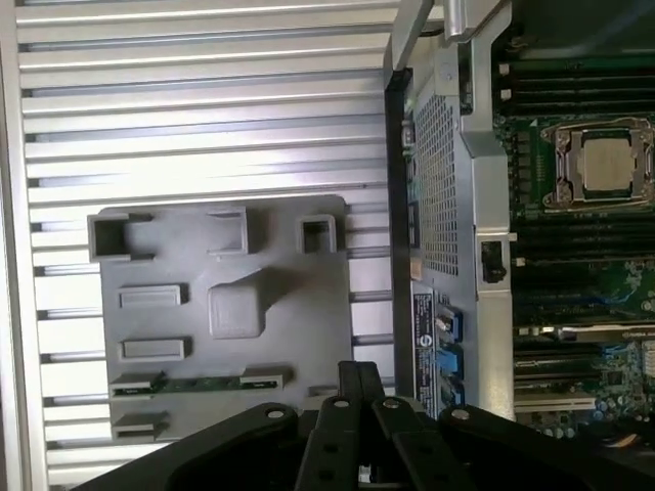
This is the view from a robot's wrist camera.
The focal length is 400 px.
Operator: Which of these two is further from the camera: the spot at 479,436, the fixture at 275,256? Answer in a sentence.
Robot: Of the two, the spot at 479,436 and the fixture at 275,256, the farther is the fixture at 275,256.
Operator: Distance of the ram at 200,385 from the lens? Answer in millimeters. Answer in a sentence.
Robot: From the lens, the ram at 200,385 is about 349 mm away.
Operator: Distance of the case at 440,152 from the lens? Answer in millimeters. Answer in a sentence.
Robot: Seen from the camera, the case at 440,152 lies at a depth of 243 mm.
Operator: does the spot at 191,393 sit further than 800 mm away from the lens
(Y/N)
Robot: N.
Operator: Would you say the spot at 394,291 sits under 200 mm away from the camera? (Y/N)
Robot: N.
Operator: distance from the ram at 200,385 to the fixture at 275,256? Answer in millimeters. Answer in a sentence.
Robot: The vector from the ram at 200,385 to the fixture at 275,256 has a length of 130 mm.
Operator: Estimate the camera's range to the spot at 255,365. Answer in millimeters. Answer in a sentence.
Robot: Relative to the camera, the spot at 255,365 sits at a depth of 354 mm.
